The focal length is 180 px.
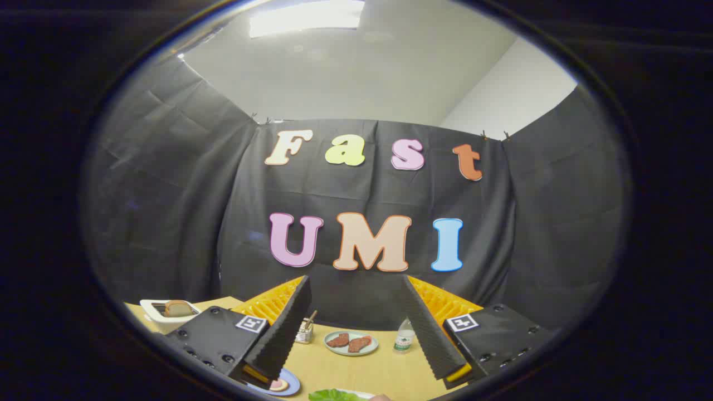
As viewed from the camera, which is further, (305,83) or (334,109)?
(334,109)

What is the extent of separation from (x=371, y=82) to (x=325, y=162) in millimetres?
1672

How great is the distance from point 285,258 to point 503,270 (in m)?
1.214

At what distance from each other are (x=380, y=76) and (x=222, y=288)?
2739 mm

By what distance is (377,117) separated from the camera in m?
2.370

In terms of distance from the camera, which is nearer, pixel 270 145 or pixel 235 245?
pixel 235 245

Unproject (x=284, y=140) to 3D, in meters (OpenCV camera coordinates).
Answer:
(-0.524, -0.527, 1.087)

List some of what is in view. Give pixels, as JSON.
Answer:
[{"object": "white toaster", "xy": [167, 312]}, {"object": "leafy greens", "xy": [333, 395]}, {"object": "pale wooden counter", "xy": [356, 367]}, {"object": "smooth round plate", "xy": [340, 349]}]

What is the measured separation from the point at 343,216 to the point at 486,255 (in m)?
0.799

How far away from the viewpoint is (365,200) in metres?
0.921

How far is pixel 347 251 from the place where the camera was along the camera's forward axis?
84.4 centimetres

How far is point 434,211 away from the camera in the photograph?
0.888 meters

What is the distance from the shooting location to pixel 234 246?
2.780 feet

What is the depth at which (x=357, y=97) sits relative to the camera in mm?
1996

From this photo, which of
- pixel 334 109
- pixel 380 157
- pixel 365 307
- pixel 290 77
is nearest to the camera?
pixel 365 307

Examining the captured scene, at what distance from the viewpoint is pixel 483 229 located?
82.7 centimetres

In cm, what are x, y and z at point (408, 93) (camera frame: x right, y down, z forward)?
(61.2, -169.8, 186.3)

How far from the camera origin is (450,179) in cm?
93.4
